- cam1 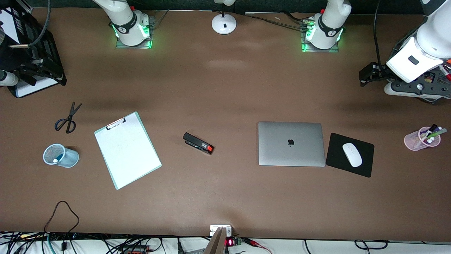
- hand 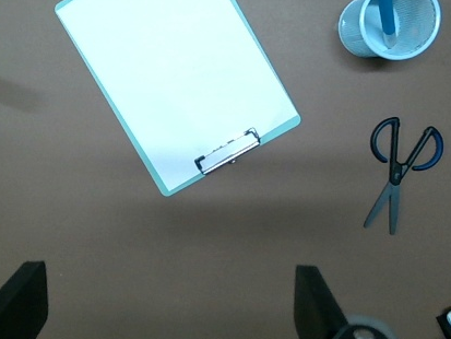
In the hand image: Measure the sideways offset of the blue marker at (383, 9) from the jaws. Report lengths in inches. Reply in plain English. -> 8.8 inches to the right, more or less.
